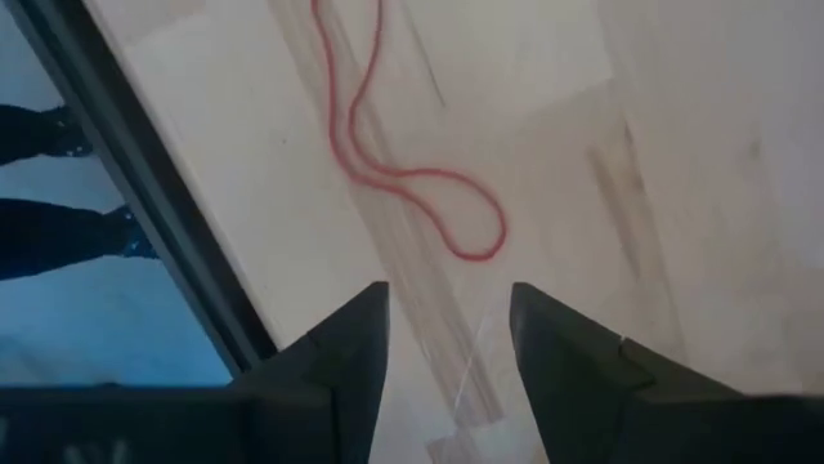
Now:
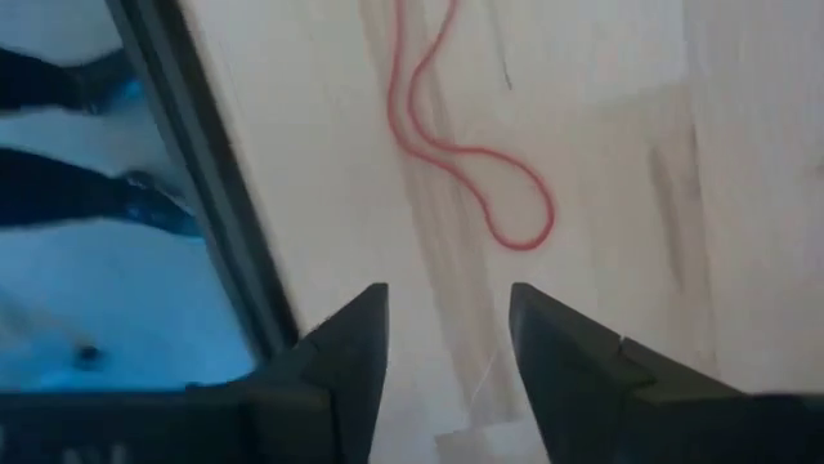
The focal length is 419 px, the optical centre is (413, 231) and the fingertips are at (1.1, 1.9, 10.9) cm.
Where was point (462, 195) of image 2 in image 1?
[415, 215]
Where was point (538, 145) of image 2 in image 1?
[481, 159]
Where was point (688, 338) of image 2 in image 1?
[654, 327]
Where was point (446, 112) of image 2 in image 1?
[387, 139]
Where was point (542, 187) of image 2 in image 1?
[491, 199]
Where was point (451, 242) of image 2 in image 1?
[411, 260]
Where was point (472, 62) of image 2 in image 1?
[405, 89]
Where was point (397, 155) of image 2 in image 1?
[346, 183]
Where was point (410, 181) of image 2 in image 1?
[361, 205]
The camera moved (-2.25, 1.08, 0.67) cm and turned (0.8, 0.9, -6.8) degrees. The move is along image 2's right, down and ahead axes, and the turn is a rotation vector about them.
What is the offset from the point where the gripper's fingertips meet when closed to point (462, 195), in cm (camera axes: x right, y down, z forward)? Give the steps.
In image 1: (415, 215)
Lens distortion: small
With the camera's turn undone = (415, 215) rotated by (-0.8, -0.9, 6.8) degrees = (410, 221)
Parallax in x = 410 - 462 = -52 px
Pixels from centre = 410 - 413 = -3 px
Depth = (focal length × move right - pixels from centre × move ahead) / parallax = (419 × (-2.25) - (-3) × 0.67) / (-52) = (-942.75 - (-2.01)) / (-52) = -940.74 / (-52) = 18.1 cm
Right of the camera = (x - centre x) × depth / focal length = (462 - 413) × 18.1 / 419 = 2.1 cm
Down from the camera = (y - centre y) × depth / focal length = (195 - 231) × 18.1 / 419 = -1.6 cm
Offset = (right, down, depth) - fingertips = (2.1, -1.6, 18.1) - (1.1, 1.9, 10.9) = (1.0, -3.5, 7.2) cm
Would the fingertips close on that exact spot? no
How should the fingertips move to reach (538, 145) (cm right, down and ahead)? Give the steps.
In image 1: (481, 159)
Lens distortion: small
With the camera's turn undone = (481, 159) rotated by (-0.8, -0.9, 6.8) degrees = (482, 173)
Parallax in x = 482 - 538 = -56 px
Pixels from centre = 482 - 413 = 69 px
Depth = (focal length × move right - pixels from centre × move ahead) / parallax = (419 × (-2.25) - 69 × 0.67) / (-56) = (-942.75 - 46.23) / (-56) = -988.98 / (-56) = 17.7 cm
Right of the camera = (x - centre x) × depth / focal length = (538 - 413) × 17.7 / 419 = 5.3 cm
Down from the camera = (y - centre y) × depth / focal length = (145 - 231) × 17.7 / 419 = -3.6 cm
Offset = (right, down, depth) - fingertips = (5.3, -3.6, 17.7) - (1.1, 1.9, 10.9) = (4.2, -5.5, 6.8) cm
Would the fingertips close on that exact spot? no
